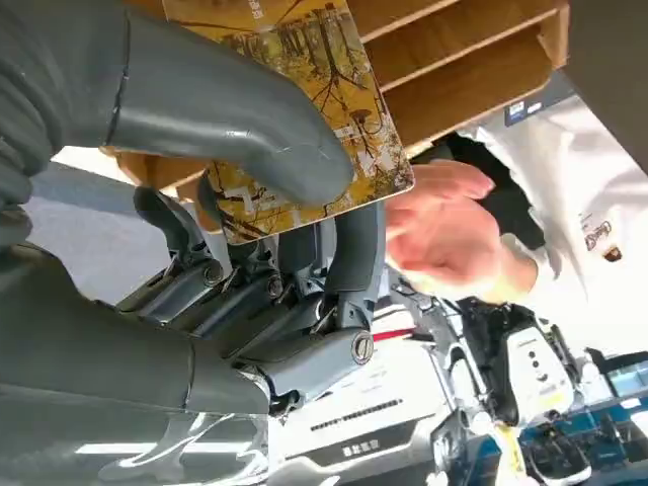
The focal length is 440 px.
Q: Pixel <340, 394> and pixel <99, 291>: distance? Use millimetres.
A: 5712 millimetres
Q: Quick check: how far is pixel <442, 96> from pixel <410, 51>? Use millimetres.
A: 31 millimetres
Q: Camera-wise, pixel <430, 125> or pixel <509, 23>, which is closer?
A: pixel <509, 23>
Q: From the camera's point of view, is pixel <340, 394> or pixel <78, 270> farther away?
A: pixel <340, 394>
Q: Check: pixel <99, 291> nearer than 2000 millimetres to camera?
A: no
